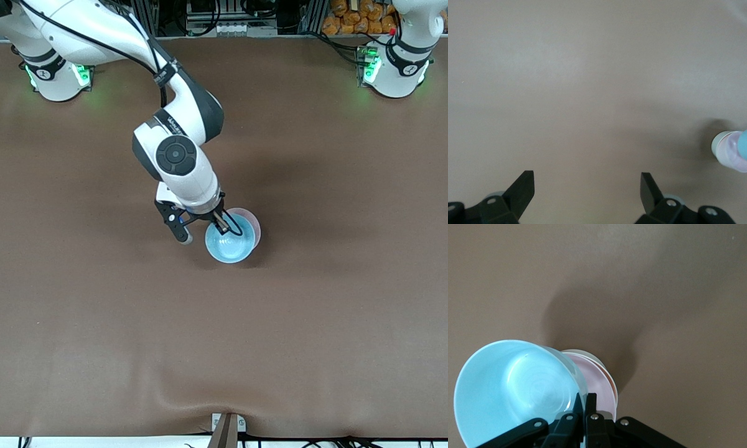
(1) The white bowl at (583, 353) is how far from the camera? I need it in inches. Just the number.
Solution: 9.4
(2) How far from the white bowl at (583, 353) is point (545, 355)? I need it in inches. Just the number.
Solution: 2.8
(3) how much farther is point (494, 267) compared to point (545, 355)
I need it in inches. Just the number.
Solution: 2.1
(4) Does point (501, 297) fall at a range of less than 5 in from the camera?
Solution: no
(5) Let me know the depth of point (712, 417). I need it in inches. Just the number.
Solution: 10.0
